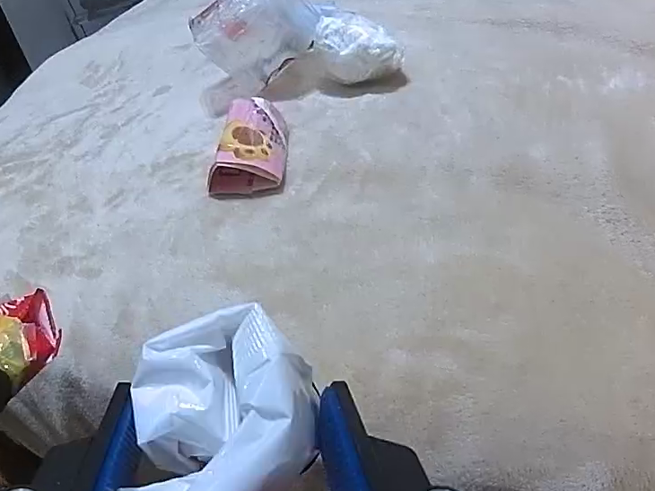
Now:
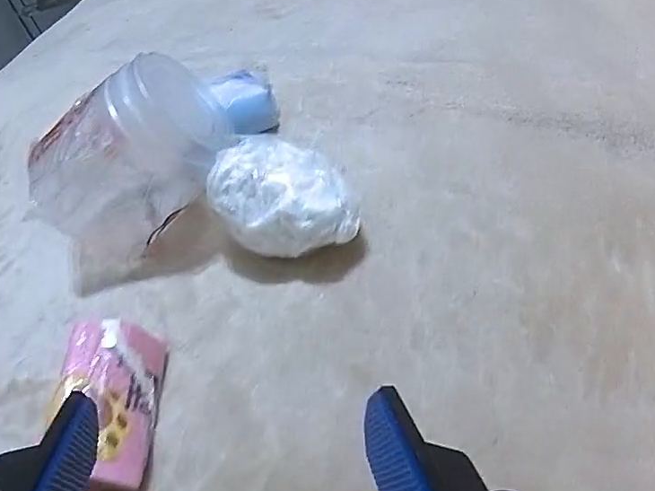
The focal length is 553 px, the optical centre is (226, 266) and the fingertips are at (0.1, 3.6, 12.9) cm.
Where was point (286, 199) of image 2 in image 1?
[363, 38]
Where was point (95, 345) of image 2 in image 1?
[248, 110]
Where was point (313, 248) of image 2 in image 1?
[377, 71]
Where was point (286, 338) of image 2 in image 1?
[366, 115]
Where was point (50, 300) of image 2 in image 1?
[190, 123]
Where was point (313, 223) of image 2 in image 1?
[379, 50]
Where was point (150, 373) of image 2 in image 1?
[281, 129]
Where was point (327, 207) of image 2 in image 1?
[387, 42]
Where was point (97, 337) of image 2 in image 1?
[249, 107]
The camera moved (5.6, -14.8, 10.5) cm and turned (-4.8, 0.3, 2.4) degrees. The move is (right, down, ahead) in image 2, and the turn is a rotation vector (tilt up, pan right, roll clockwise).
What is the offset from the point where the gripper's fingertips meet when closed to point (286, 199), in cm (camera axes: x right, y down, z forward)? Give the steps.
In image 1: (363, 38)
Lens distortion: too large to triangulate
Depth ≈ 20.1 cm
Right of the camera = (x - centre x) * depth / focal length = (286 - 226) * 20.1 / 553 = 2.2 cm
Down from the camera = (y - centre y) * depth / focal length = (199 - 266) * 20.1 / 553 = -2.4 cm
From the fingertips = (right, down, depth) - fingertips = (2.2, -2.4, 20.1) - (0.1, 3.6, 12.9) = (2.1, -6.0, 7.2) cm
Between the fingers? no
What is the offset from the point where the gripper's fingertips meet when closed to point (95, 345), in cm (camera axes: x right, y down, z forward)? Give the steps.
In image 1: (248, 110)
Lens distortion: small
Corrected for the turn = (248, 110) rotated by (4.8, -0.3, -2.4) degrees = (238, 58)
Shift in y = 58 - 345 = -287 px
Pixels from centre = 58 - 266 = -208 px
Depth = (focal length * move down - pixels from centre * move ahead) / shift = (553 * (-14.8) - (-208) * 10.5) / (-287) = (-8184.4 - (-2184)) / (-287) = -6000.4 / (-287) = 20.9 cm
Right of the camera ≈ -5.1 cm
Down from the camera ≈ 3.1 cm
From the fingertips = (right, down, depth) - fingertips = (-5.1, 3.1, 20.9) - (0.1, 3.6, 12.9) = (-5.2, -0.5, 8.0) cm
Between the fingers? no
